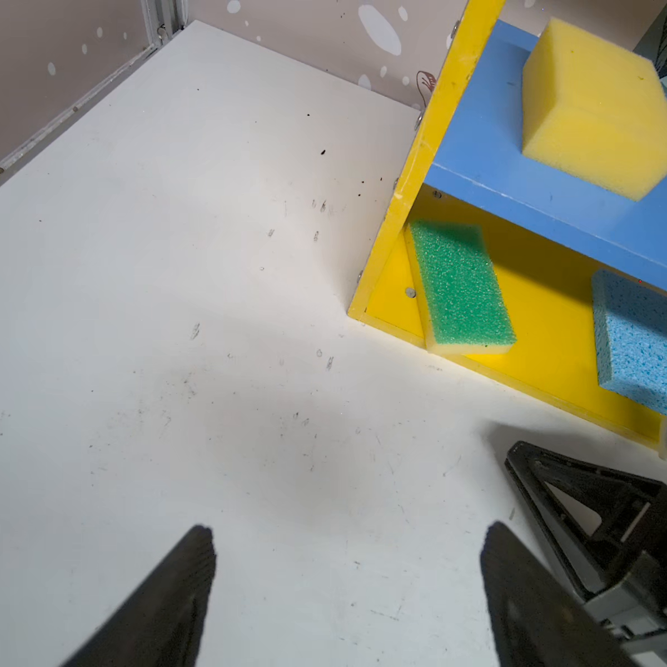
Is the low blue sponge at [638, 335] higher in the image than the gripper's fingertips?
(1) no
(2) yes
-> 2
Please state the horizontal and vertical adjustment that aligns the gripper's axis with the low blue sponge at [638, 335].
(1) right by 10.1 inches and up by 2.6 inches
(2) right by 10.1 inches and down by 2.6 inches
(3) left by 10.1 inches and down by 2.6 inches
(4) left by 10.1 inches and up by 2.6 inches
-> 2
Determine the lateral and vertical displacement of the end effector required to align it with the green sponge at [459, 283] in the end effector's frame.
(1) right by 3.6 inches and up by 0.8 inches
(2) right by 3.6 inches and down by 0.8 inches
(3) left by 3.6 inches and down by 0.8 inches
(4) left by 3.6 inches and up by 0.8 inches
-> 2
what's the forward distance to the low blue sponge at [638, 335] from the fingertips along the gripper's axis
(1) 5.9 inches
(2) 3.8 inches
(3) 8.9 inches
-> 3
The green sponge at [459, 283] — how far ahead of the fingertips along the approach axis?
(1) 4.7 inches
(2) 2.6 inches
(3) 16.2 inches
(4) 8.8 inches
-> 4
